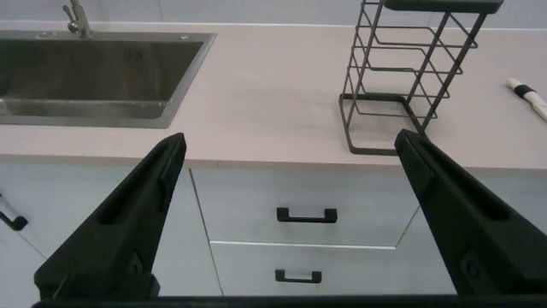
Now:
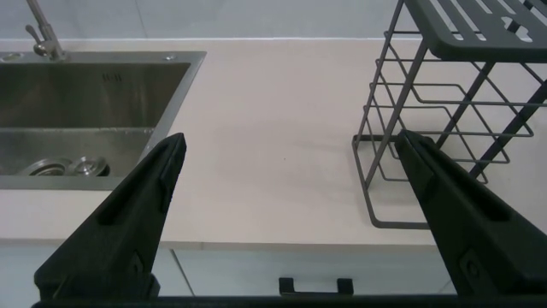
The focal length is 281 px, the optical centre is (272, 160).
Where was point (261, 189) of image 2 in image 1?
[263, 129]
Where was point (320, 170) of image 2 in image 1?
[312, 118]
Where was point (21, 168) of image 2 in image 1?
hidden
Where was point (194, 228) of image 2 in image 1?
[210, 152]
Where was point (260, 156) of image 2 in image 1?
[262, 107]
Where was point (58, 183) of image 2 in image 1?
[99, 122]
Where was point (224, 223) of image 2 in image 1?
[233, 149]
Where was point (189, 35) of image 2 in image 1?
[200, 21]
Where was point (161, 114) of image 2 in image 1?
[174, 88]
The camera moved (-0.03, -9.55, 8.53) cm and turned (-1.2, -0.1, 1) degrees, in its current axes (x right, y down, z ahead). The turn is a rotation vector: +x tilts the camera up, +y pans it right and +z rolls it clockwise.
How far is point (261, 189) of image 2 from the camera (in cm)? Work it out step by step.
Match in image 1: (263, 129)
Lens distortion: small
Without the rotation = (263, 129) rotated by (1.2, 0.1, -1) degrees = (263, 123)
Shift in y = 123 - 189 = -66 px
Pixels from centre = 123 - 160 = -37 px
Depth = (focal length * move down - pixels from centre * move ahead) / shift = (281 * (-9.55) - (-37) * 8.53) / (-66) = (-2683.55 - (-315.61)) / (-66) = -2367.94 / (-66) = 35.9 cm
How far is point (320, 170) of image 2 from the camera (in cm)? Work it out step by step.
Match in image 1: (312, 118)
Lens distortion: small
Without the rotation = (312, 118) rotated by (1.2, 0.1, -1) degrees = (312, 111)
Shift in y = 111 - 170 = -59 px
Pixels from centre = 111 - 160 = -49 px
Depth = (focal length * move down - pixels from centre * move ahead) / shift = (281 * (-9.55) - (-49) * 8.53) / (-59) = (-2683.55 - (-417.97)) / (-59) = -2265.58 / (-59) = 38.4 cm
